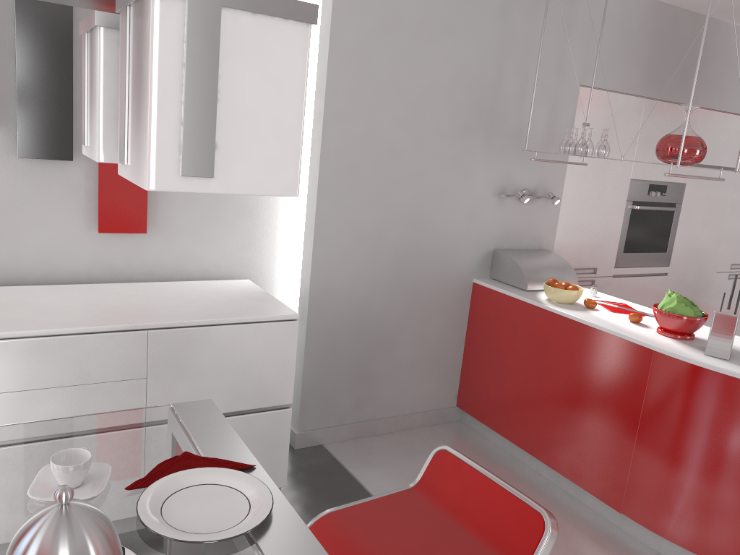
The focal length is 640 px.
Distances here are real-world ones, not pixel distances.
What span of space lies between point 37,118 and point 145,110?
2530mm

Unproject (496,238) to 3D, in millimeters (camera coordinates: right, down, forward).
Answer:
(735, -228, 3712)

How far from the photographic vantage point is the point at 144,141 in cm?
38

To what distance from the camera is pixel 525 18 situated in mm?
3444

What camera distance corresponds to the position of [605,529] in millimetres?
2892

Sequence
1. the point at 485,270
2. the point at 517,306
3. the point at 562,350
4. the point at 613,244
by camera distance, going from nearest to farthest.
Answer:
1. the point at 562,350
2. the point at 517,306
3. the point at 485,270
4. the point at 613,244

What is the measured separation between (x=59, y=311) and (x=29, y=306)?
126mm

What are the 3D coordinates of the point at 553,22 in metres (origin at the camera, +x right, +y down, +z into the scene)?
(1.02, -1.41, 3.55)

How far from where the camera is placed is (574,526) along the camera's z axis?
289 cm

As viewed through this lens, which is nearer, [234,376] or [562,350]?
[234,376]

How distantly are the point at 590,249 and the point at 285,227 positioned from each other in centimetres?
205

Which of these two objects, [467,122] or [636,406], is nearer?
[636,406]

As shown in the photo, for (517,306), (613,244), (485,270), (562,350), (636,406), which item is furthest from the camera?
(613,244)

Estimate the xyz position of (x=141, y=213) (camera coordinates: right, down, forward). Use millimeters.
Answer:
(-1009, -282, 2828)

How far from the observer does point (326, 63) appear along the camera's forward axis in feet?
9.68

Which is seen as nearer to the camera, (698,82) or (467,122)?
(467,122)

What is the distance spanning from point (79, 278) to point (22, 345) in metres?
0.73

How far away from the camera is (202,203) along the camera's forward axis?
9.89 ft

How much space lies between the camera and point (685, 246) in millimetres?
4650

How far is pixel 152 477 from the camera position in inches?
43.9

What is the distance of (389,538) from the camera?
145cm

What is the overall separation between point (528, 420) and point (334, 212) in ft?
4.84

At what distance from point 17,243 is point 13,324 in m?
0.63
